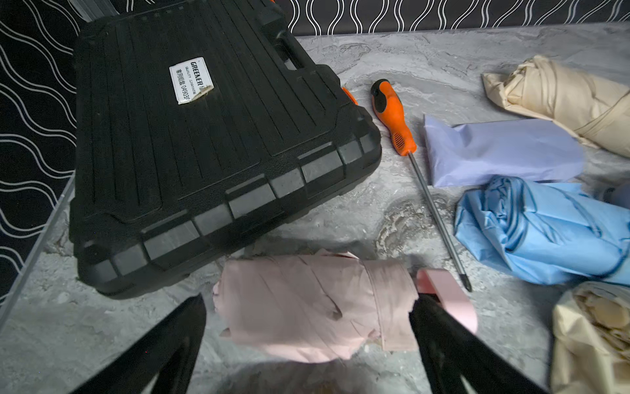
Would moving the gripper 20 mm in its pointing direction leave it still before the pink umbrella? Answer yes or no. -> Yes
By how much, and which way, is the pink umbrella off to the side of the gripper? A rough figure will do. -> The sideways correction needed to align the end effector with the pink umbrella is 3 mm right.
